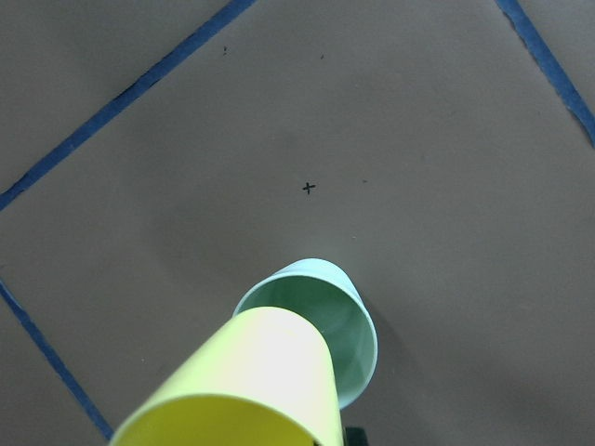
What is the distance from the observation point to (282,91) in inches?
11.17

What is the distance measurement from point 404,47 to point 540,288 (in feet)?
0.59

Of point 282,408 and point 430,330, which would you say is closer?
point 282,408

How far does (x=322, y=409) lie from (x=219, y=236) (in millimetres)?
190

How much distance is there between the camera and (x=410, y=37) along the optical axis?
10.66 inches

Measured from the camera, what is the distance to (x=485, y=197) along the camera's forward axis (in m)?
0.28

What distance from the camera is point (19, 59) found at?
11.85 inches

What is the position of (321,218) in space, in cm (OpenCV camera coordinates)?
(1.5, -0.2, 29.2)

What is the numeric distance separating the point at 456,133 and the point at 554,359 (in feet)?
0.54

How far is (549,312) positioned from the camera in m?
0.28

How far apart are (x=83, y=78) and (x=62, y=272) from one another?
141 mm

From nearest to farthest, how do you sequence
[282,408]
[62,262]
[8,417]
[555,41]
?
1. [282,408]
2. [555,41]
3. [62,262]
4. [8,417]

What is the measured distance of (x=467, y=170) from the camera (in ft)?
0.91

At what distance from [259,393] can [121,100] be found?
0.25m

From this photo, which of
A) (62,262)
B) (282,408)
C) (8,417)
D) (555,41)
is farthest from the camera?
(8,417)

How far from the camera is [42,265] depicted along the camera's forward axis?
0.32 m

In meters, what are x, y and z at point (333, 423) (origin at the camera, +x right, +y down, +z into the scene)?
(0.010, 0.060, 0.129)

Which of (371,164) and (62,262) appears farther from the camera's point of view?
(62,262)

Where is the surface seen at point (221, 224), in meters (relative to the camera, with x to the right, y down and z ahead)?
(-0.054, 0.002, 0.300)

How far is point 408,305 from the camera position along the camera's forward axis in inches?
11.52

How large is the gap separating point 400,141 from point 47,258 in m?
0.27

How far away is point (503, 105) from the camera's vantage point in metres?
0.27

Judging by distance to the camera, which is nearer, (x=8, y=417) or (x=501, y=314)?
(x=501, y=314)
